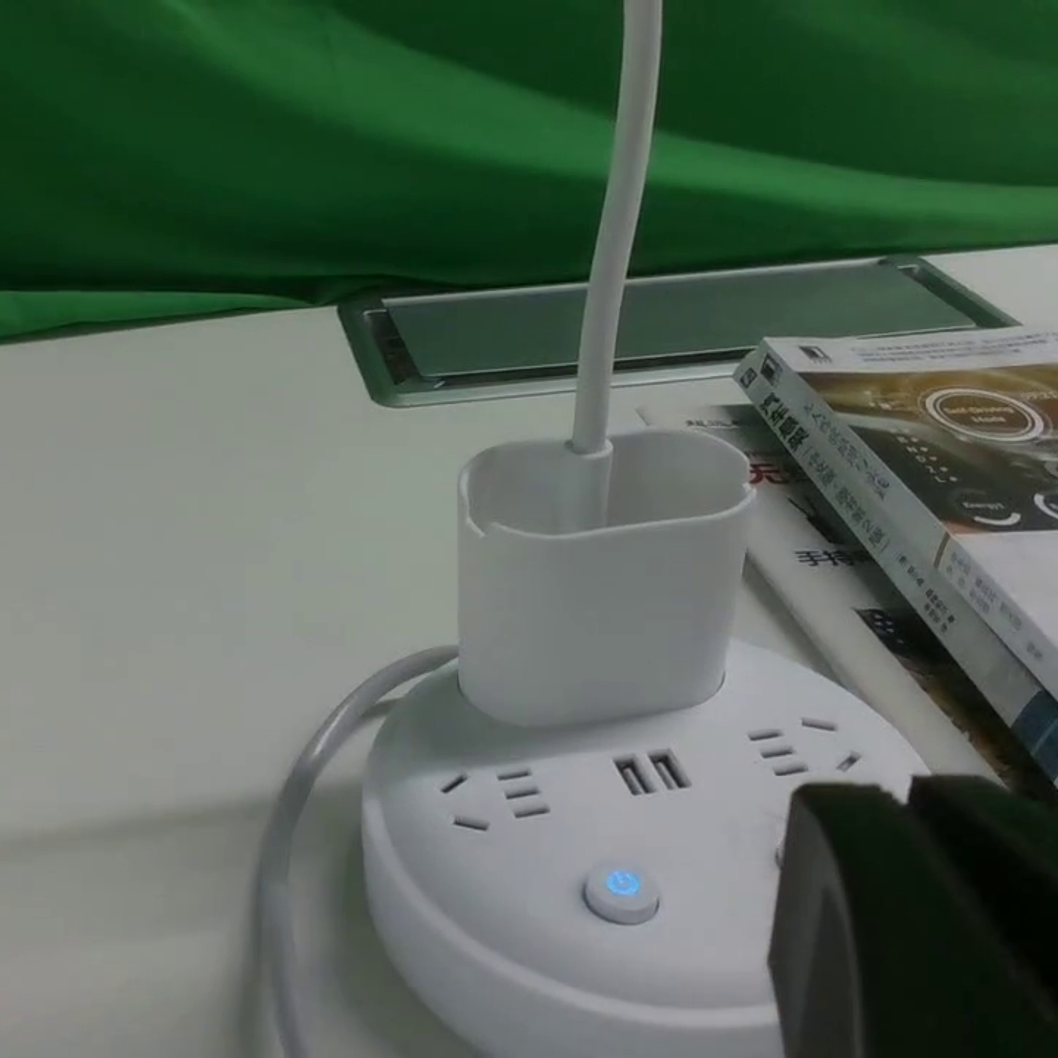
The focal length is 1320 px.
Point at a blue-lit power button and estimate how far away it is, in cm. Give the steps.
Pixel: (617, 886)
Edge pixels: (584, 894), (659, 894)
Apparent size = 659 - 584 = 75 px
Actual size ≈ 1.6 cm
Depth = focal length · actual size / apparent size = 1320 · 1.6 / 75 = 28.2 cm
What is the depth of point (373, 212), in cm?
63.8
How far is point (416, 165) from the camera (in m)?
0.623
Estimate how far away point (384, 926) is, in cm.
30.7
